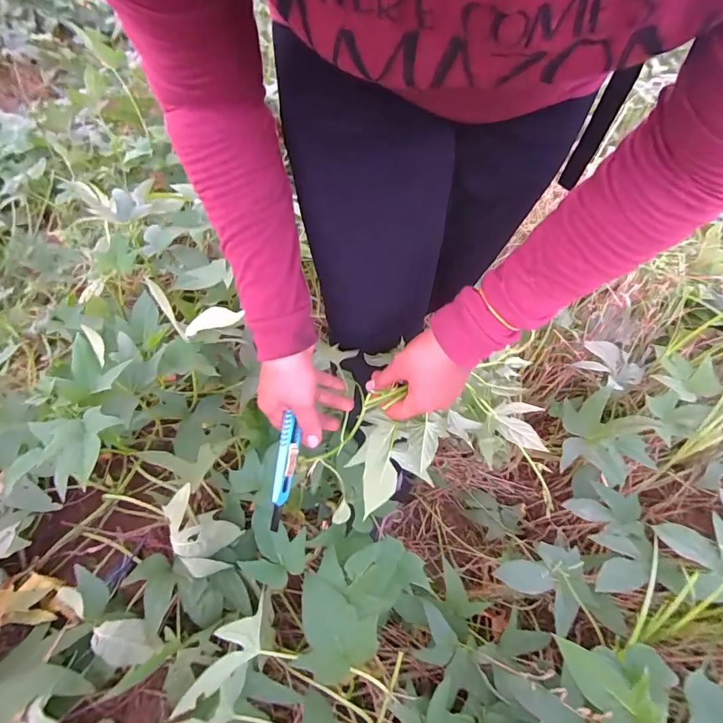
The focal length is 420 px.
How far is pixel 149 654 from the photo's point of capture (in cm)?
49.3

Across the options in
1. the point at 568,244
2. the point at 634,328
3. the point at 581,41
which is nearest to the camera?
the point at 581,41

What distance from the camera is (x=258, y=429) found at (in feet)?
2.083

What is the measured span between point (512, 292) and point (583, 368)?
48.1 cm

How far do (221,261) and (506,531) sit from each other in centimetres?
70.6

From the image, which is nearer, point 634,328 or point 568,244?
point 568,244

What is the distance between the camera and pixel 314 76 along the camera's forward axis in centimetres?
42.4

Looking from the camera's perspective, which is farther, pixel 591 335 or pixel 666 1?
pixel 591 335

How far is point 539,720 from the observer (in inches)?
18.29

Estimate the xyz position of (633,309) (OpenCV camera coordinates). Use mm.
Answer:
(510, -99, 764)

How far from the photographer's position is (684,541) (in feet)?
1.813

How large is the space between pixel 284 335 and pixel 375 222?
18.5 cm

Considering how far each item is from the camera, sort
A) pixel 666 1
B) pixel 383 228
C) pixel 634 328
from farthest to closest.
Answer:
pixel 634 328 → pixel 383 228 → pixel 666 1

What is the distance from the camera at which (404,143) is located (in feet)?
1.523

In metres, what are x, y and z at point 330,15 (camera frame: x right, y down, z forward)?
(-0.017, -0.188, 0.221)

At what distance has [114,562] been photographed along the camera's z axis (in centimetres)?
63.1

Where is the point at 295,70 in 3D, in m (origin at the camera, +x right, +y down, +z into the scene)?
(-0.067, -0.296, 0.415)

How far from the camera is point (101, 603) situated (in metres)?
0.511

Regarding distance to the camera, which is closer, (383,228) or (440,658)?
(383,228)

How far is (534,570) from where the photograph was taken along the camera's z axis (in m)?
0.581

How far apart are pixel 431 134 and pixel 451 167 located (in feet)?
0.139

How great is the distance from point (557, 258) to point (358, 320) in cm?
24.5

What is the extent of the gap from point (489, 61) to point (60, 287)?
3.405 ft
